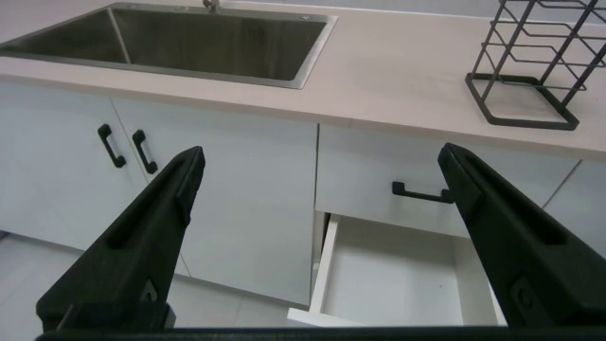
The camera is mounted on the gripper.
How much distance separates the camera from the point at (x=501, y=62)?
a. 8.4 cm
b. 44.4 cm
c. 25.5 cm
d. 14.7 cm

b

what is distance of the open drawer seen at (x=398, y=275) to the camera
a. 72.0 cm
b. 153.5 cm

a

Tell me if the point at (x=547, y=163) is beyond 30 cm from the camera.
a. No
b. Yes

b

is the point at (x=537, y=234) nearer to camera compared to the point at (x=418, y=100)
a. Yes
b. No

a

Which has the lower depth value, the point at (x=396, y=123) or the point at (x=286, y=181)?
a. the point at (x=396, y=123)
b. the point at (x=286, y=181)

a

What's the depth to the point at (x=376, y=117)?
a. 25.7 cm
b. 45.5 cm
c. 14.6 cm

b

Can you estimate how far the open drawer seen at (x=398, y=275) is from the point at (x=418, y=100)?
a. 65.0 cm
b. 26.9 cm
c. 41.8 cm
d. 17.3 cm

c

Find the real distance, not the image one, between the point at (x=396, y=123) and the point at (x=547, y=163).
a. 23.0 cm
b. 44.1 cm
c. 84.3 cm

a

